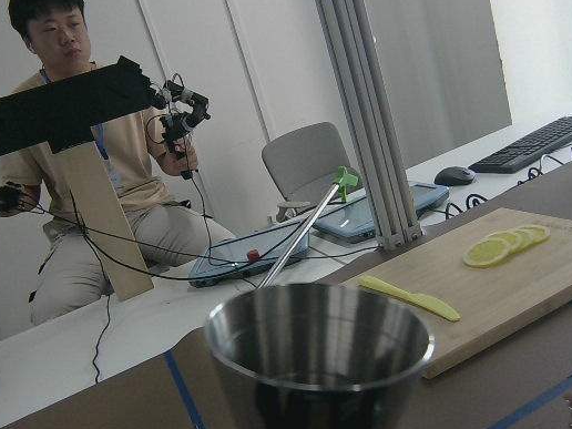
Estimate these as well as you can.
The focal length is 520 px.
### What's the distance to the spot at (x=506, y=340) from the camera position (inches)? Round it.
It's roughly 21 in from the lens.

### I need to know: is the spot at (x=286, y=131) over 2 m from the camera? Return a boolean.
True

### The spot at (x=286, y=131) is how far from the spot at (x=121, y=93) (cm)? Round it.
168 cm

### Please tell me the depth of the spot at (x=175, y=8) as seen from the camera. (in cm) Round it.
Its depth is about 251 cm.

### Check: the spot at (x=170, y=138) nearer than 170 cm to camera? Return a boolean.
True

